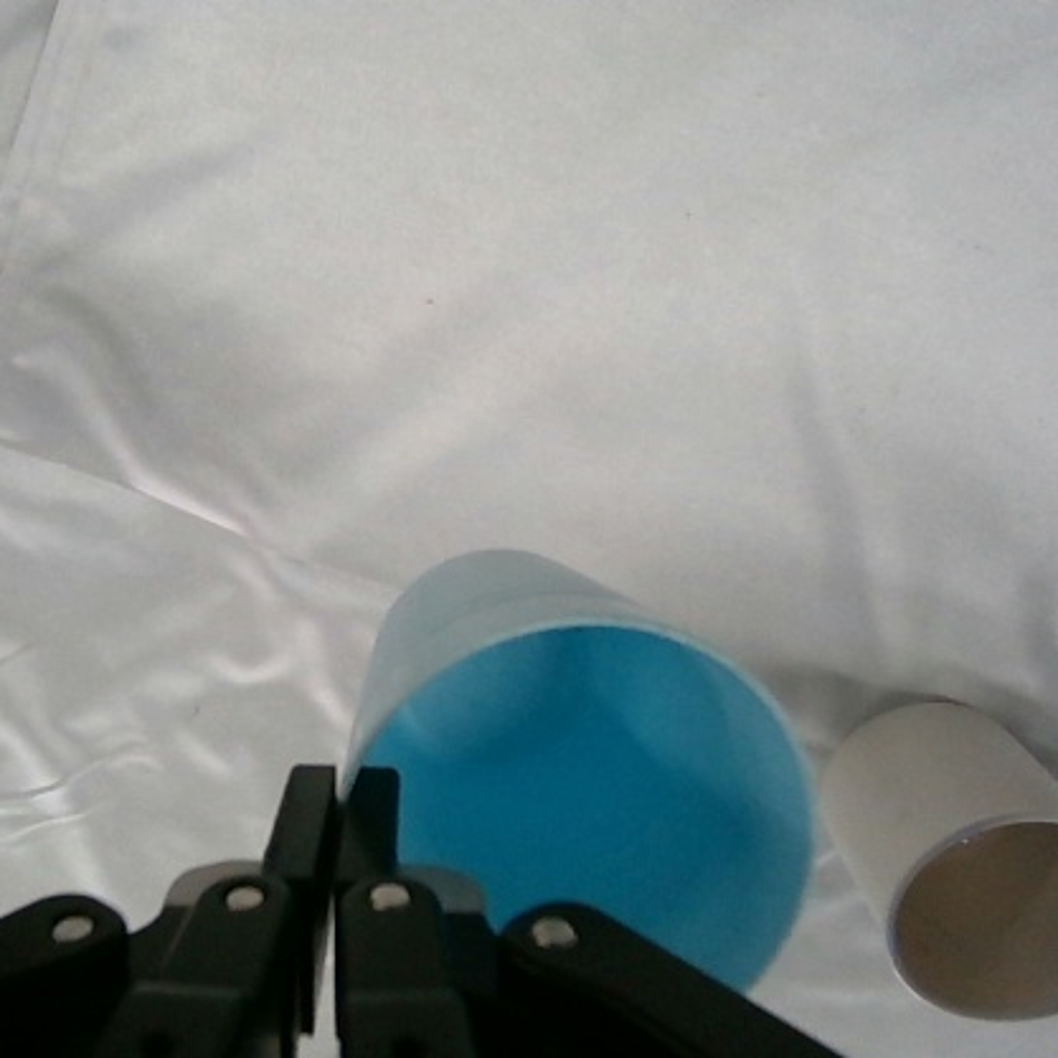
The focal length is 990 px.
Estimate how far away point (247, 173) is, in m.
0.374
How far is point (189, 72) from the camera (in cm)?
36.4
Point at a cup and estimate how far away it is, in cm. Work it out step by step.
Pixel: (1036, 932)
Edge pixels: (893, 957), (1054, 781)
Size in pixels = √((1054 - 893)² + (957 - 781)²) = 239 px
Physical size ≈ 8.7 cm
Distance = focal length · physical size / size in pixels = 990 · 8.7 / 239 = 36.0 cm
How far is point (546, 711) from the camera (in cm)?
23.5
